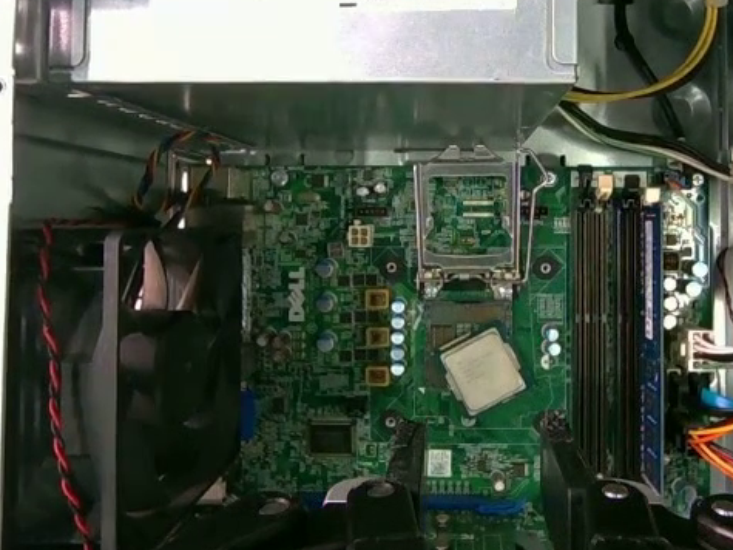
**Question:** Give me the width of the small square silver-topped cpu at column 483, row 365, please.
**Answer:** 3.4 cm

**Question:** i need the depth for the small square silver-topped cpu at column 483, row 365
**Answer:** 29.1 cm

